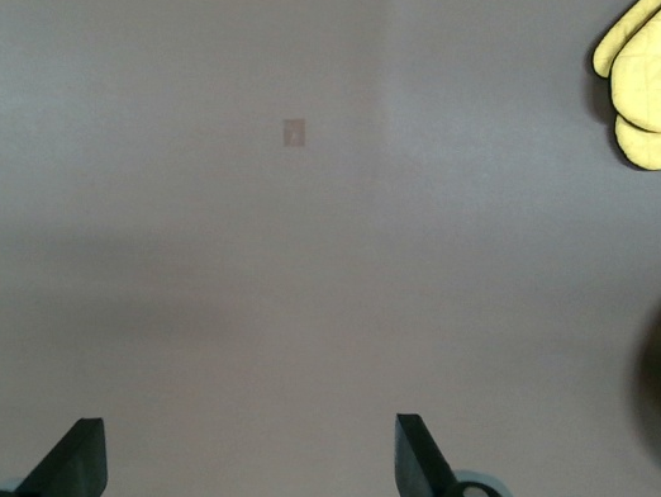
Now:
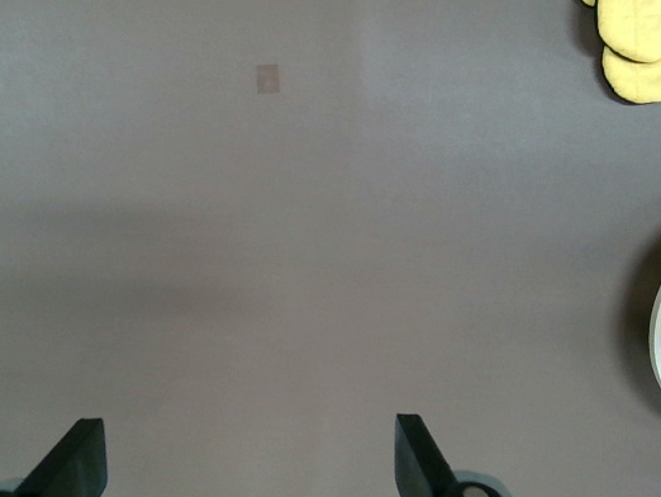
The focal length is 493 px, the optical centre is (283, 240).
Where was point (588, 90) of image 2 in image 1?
[601, 155]
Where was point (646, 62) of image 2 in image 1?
[657, 132]
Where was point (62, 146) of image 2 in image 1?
[89, 189]
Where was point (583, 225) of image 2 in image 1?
[596, 284]
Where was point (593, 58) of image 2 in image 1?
[606, 126]
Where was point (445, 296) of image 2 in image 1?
[460, 350]
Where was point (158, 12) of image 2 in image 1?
[191, 65]
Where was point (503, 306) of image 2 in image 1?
[517, 362]
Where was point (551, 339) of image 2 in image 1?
[565, 396]
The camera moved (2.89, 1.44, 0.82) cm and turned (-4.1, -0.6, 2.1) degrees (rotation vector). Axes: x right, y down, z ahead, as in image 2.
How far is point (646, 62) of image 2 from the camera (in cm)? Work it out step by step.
Match in image 1: (657, 132)
Lens distortion: small
Without the rotation = (657, 132) rotated by (4.1, 0.6, -2.1) degrees = (668, 79)
Disparity in x = 668 − 646 = 22 px
Pixels from centre = 668 − 283 = 385 px
Depth = (focal length × move right − pixels from centre × move ahead) / disparity = (493 × 2.89 − 385 × 0.82) / 22 = (1424.77 − 315.7) / 22 = 1109.07 / 22 = 50.4 cm
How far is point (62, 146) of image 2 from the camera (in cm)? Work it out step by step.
Match in image 1: (89, 189)
Lens distortion: small
Without the rotation = (89, 189) rotated by (4.1, 0.6, -2.1) degrees = (91, 160)
Disparity in x = 91 − 62 = 29 px
Pixels from centre = 91 − 283 = -192 px
Depth = (focal length × move right − pixels from centre × move ahead) / disparity = (493 × 2.89 − (-192) × 0.82) / 29 = (1424.77 − (-157.44)) / 29 = 1582.21 / 29 = 54.6 cm
